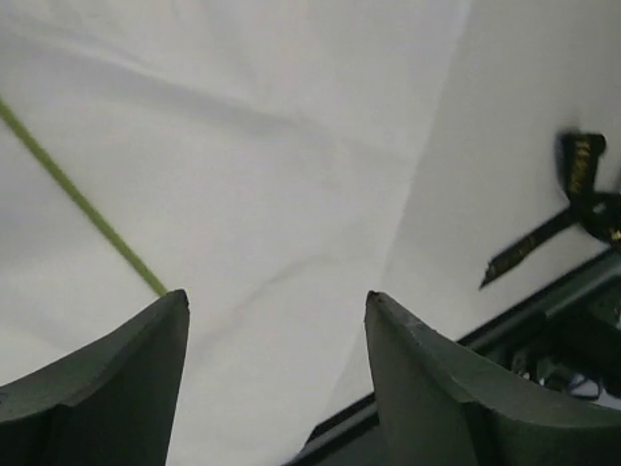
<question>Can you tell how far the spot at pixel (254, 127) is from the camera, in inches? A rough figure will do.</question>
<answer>11 inches.</answer>
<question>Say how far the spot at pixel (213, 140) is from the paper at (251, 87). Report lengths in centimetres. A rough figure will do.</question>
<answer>4 centimetres.</answer>
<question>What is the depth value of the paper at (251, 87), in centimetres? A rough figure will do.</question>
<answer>28 centimetres.</answer>
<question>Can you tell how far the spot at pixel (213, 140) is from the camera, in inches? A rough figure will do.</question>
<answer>11 inches.</answer>
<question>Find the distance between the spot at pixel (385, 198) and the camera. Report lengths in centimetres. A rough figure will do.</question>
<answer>36 centimetres.</answer>
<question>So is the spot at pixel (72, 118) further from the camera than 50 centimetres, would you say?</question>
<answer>No.</answer>
